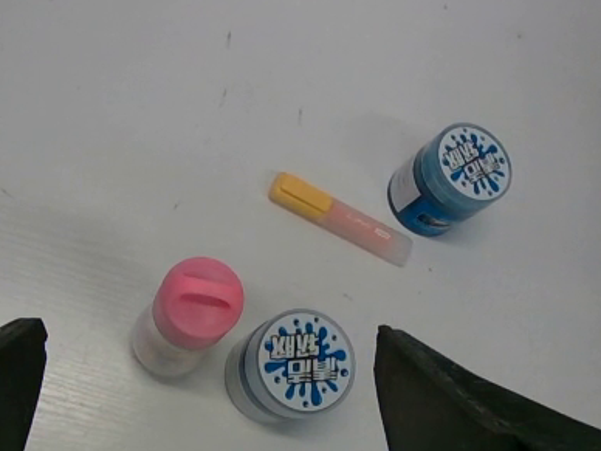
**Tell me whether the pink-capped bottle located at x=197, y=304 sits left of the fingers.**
yes

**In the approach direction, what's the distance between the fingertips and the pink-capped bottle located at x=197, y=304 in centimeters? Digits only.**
8.9

